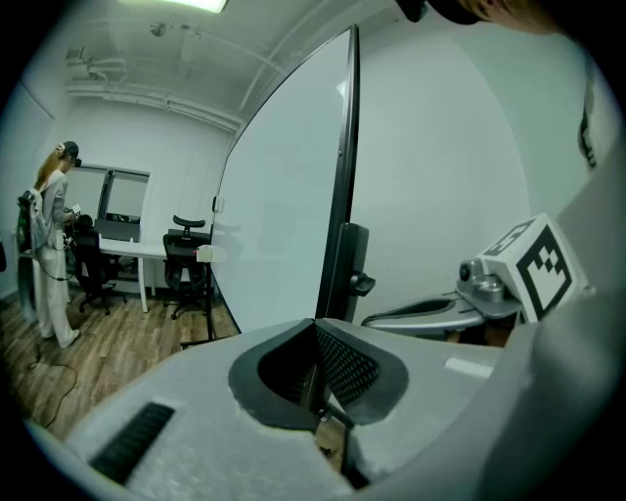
From this vantage point, how far off is pixel (393, 179)? Answer: 0.63m
Along the viewing direction, how far away is pixel (193, 137)? Answer: 1.64m
Does pixel (204, 266) sit beyond the 0.7m mark from the camera? Answer: yes
Which of the two, pixel (203, 183) or pixel (381, 198), is further from the camera? Answer: pixel (203, 183)
What distance is pixel (216, 139) from the camera at? Answer: 1.91m
Where along the depth axis is pixel (396, 238), counting from the camera? Answer: 0.61m
